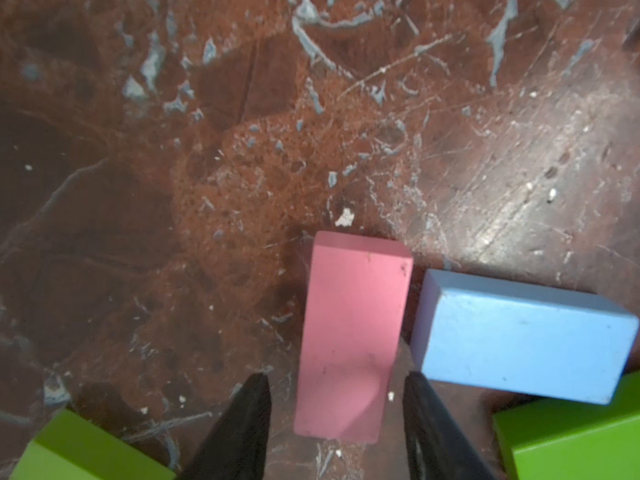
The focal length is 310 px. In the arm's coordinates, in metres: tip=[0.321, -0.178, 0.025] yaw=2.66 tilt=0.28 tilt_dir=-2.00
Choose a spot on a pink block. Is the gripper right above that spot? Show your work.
Pink block: at (361, 269)
Spot straight below the gripper: (337, 387)
Offset right in the image ≈ 0.008 m
Offset up in the image ≈ 0.037 m
Image right, in the arm's axes = (cos(yaw), sin(yaw)) = (cos(2.66), sin(2.66)) = (-0.886, 0.463)
Image up, in the arm's axes = (-sin(yaw), cos(yaw)) = (-0.463, -0.886)
Move = offset right × image right + offset up × image up = 0.008 × (-0.886, 0.463) + 0.037 × (-0.463, -0.886) = (-0.024, -0.029) m
Goal = tip + move = (0.321, -0.178) + (-0.024, -0.029) = (0.297, -0.207) m
Distance to move = √((-0.024)² + (-0.029)²) = 0.038 m
Lined up (within 0.02 m)? 0.038 ≥ 0.02, so no
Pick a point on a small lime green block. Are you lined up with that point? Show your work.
Small lime green block: at (76, 458)
Spot straight below the gripper: (337, 387)
Offset right in the image ≈ -0.090 m
Offset up in the image ≈ -0.029 m
Image right, in the arm's axes = (cos(yaw), sin(yaw)) = (cos(2.66), sin(2.66)) = (-0.886, 0.463)
Image up, in the arm's axes = (-sin(yaw), cos(yaw)) = (-0.463, -0.886)
Move = offset right × image right + offset up × image up = -0.090 × (-0.886, 0.463) + (-0.029) × (-0.463, -0.886) = (0.093, -0.016) m
Goal = tip + move = (0.321, -0.178) + (0.093, -0.016) = (0.414, -0.194) m
Distance to move = √(0.093² + (-0.016)²) = 0.094 m
Lined up (within 0.02 m)? 0.094 ≥ 0.02, so no
